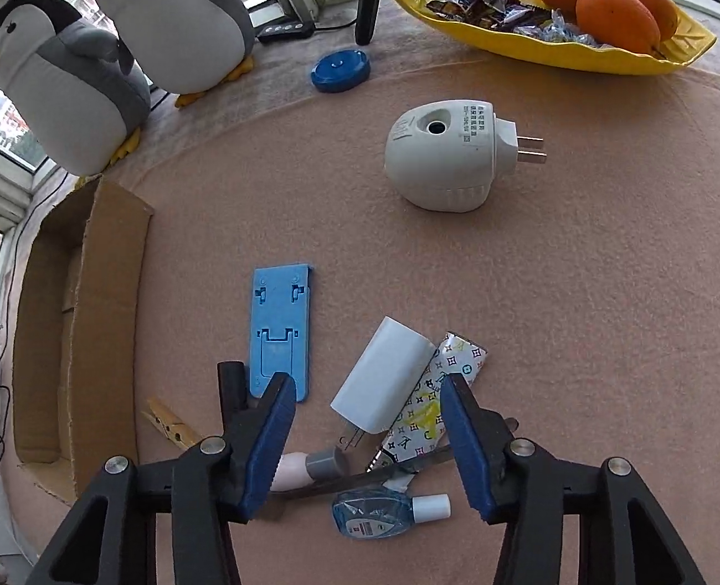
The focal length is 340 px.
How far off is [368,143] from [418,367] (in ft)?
0.495

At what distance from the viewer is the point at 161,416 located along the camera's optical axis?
0.192 metres

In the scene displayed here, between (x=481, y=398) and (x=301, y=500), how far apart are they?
0.111m

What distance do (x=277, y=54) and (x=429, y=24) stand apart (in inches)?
7.02

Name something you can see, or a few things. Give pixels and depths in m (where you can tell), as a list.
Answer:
- yellow tray [559, 41]
- blue phone stand [279, 329]: 0.187 m
- patterned lighter [423, 403]: 0.149 m
- pink tube [304, 467]: 0.152 m
- wooden clothespin [171, 423]: 0.189 m
- small blue bottle [376, 514]: 0.133 m

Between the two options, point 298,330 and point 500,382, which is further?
point 298,330

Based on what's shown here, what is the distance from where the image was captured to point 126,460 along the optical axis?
63 mm

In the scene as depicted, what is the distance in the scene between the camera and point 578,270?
15.3 centimetres

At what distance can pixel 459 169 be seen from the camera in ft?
0.474

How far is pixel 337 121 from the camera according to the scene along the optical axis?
227 millimetres

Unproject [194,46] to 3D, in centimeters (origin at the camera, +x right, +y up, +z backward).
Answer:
(-16.0, 23.6, -23.6)

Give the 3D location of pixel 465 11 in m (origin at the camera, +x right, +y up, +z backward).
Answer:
(0.080, 0.218, -0.189)

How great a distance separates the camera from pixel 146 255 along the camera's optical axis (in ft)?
0.820

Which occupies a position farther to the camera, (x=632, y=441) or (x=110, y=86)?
(x=110, y=86)

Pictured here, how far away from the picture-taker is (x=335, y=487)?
149 mm

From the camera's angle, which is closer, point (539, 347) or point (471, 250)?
point (539, 347)

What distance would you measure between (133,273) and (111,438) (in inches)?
5.15

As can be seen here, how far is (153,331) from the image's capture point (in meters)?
0.225
